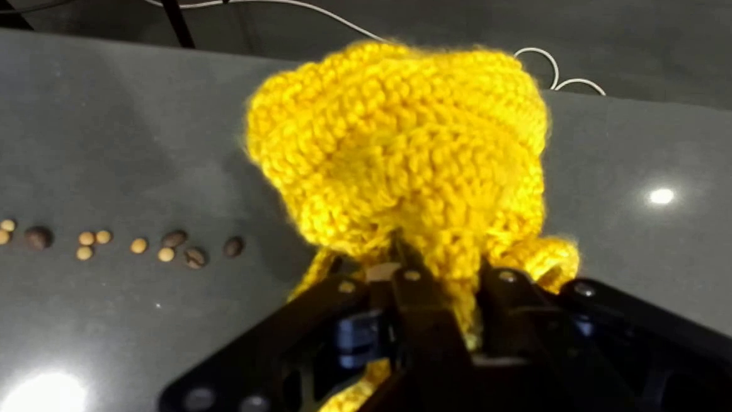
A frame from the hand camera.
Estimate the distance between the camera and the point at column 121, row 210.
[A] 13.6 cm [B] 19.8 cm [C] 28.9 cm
[B]
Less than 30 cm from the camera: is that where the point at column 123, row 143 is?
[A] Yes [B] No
[A]
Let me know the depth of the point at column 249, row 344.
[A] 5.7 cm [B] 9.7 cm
[B]
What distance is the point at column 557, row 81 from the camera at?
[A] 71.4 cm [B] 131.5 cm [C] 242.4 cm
[B]
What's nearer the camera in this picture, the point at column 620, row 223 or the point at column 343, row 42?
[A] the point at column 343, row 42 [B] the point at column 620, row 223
[B]
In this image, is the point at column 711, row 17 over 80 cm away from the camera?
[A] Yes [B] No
[A]
